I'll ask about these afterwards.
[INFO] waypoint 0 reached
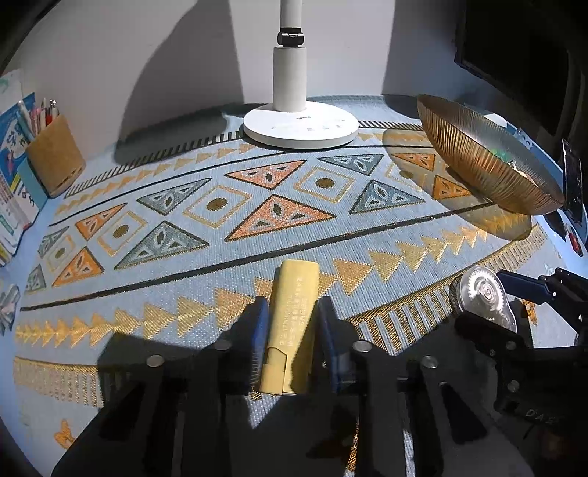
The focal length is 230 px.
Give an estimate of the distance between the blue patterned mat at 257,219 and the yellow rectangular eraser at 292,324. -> 8.9 cm
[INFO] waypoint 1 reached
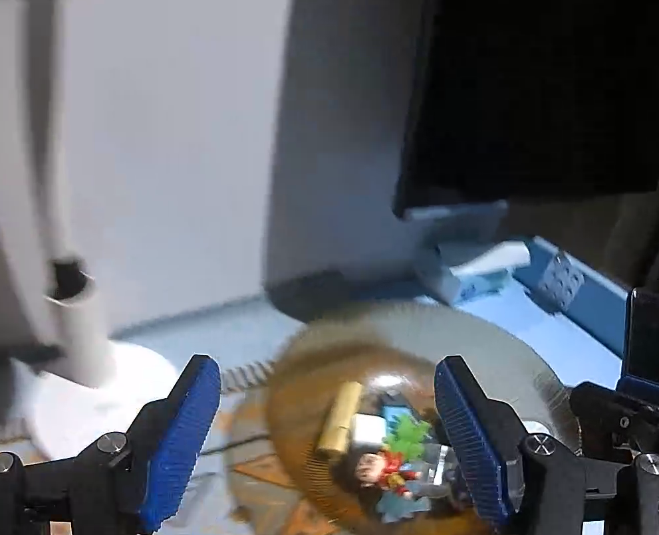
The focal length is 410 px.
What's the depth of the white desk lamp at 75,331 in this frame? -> 29.1 cm
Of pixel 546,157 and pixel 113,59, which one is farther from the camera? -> pixel 546,157
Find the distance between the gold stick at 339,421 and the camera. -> 33.0 cm
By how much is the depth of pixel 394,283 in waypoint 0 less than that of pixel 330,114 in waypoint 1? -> 27.0 cm
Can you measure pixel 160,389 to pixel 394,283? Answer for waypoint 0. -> 14.1 cm
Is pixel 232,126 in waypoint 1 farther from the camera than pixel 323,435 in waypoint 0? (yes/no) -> yes
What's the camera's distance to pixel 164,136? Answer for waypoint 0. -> 28.0 cm
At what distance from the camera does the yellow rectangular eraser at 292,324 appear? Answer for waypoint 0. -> 11.1 cm
